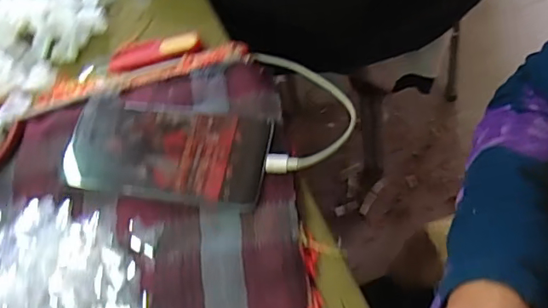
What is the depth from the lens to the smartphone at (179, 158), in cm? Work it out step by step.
Edge pixels: (70, 137), (263, 168)
Real size parallel to the image plane ≈ 14.9 cm
Apparent size = sqrt((263 - 70)^2 + (168 - 137)^2) = 195 px
Focal length ≈ 530 px
Distance from the camera = focal length * real size / apparent size = 530 * 14.9 / 195 = 40.5 cm
